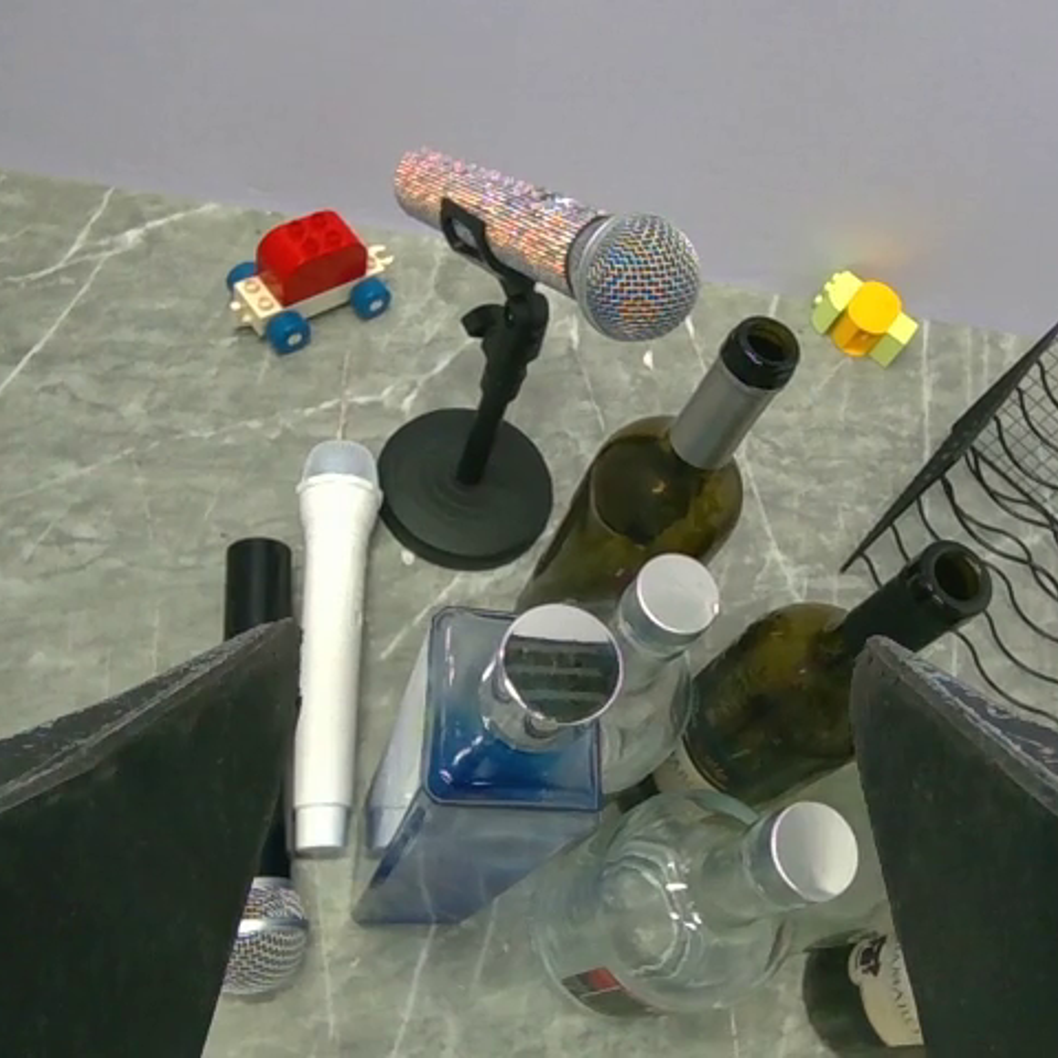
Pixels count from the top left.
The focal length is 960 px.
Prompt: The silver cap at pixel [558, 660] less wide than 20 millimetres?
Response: no

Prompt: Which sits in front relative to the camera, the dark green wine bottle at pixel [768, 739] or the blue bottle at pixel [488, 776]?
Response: the blue bottle

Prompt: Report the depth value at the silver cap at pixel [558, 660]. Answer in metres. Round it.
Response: about 0.25 metres

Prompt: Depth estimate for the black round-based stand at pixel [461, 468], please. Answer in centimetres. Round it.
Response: about 60 centimetres

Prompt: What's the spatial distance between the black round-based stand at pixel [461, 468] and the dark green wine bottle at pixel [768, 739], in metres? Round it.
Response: about 0.28 metres

